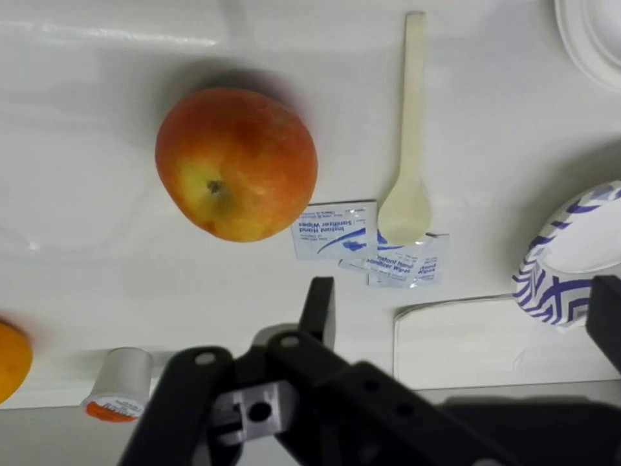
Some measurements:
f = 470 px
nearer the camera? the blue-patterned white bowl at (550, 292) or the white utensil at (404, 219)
The white utensil.
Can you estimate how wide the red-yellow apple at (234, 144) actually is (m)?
0.076 meters.
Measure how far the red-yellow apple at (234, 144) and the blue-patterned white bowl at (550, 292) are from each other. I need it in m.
0.267 meters.
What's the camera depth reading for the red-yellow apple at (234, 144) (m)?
0.207 meters.
